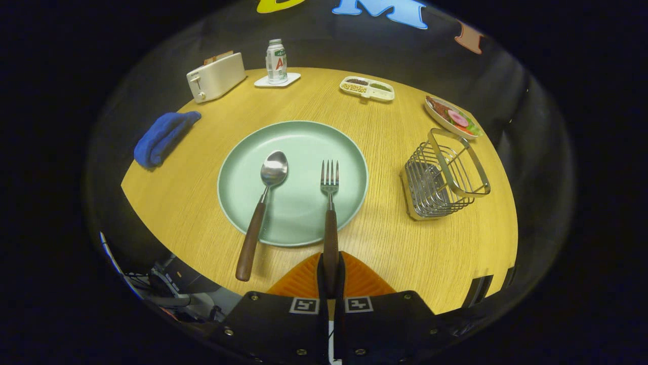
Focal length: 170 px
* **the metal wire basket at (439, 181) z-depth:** 22.5cm.
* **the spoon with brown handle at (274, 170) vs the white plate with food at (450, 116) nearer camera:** The spoon with brown handle.
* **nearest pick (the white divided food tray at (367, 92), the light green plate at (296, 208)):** The light green plate.
